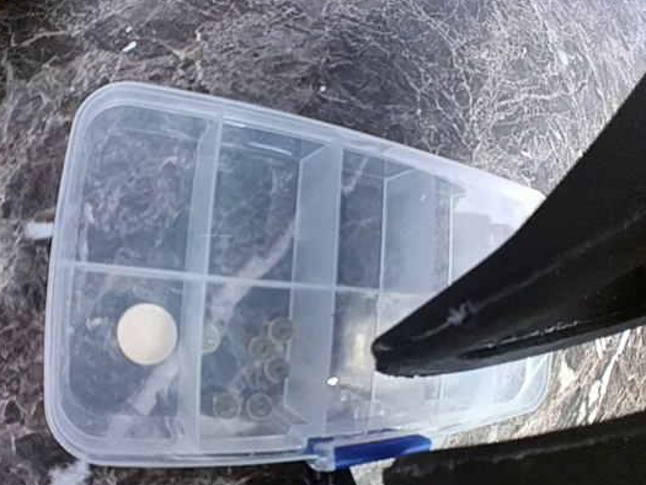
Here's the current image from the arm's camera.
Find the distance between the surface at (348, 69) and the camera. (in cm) 11.1 centimeters
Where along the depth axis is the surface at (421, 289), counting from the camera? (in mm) 115 millimeters
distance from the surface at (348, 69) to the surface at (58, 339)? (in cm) 9.9 centimeters
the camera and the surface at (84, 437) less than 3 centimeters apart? no
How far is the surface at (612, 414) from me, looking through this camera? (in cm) 17.5 centimeters
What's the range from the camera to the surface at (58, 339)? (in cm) 7.1 centimeters
